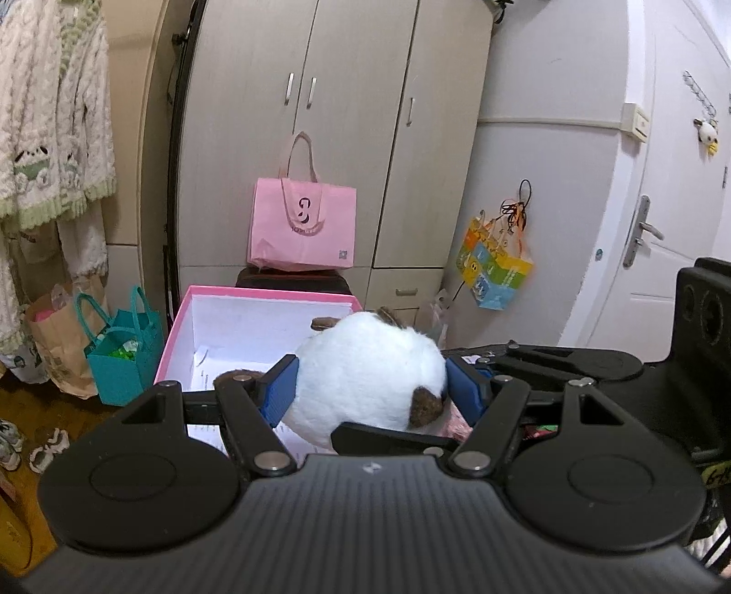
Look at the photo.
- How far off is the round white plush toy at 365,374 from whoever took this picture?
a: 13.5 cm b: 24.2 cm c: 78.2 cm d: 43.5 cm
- a
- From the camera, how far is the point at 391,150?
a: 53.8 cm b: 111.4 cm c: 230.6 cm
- b
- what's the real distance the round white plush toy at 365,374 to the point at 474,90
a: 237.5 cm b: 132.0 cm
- b
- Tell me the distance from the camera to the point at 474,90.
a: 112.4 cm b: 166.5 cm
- a
